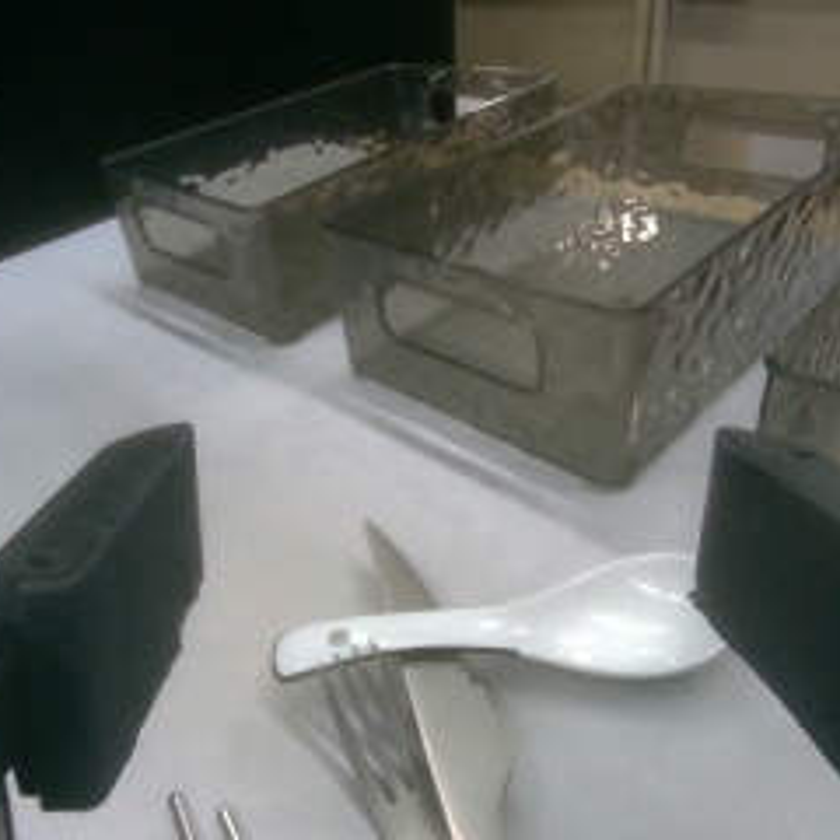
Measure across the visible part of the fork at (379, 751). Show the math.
Real span ≈ 2.0 cm
Edge pixels: (346, 762), (416, 740)
Span in the image = √((416 − 346)² + (762 − 740)²) = 73 px
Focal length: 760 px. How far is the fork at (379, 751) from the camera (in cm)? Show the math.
Distance from the camera = focal length × real span / span in the image = 760 × 2.0 / 73 = 20.8 cm
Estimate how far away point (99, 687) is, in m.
0.069
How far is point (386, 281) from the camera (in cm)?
31.5
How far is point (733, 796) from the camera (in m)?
0.190
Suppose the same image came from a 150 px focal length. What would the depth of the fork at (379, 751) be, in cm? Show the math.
Distance from the camera = focal length × real span / span in the image = 150 × 2.0 / 73 = 4.1 cm
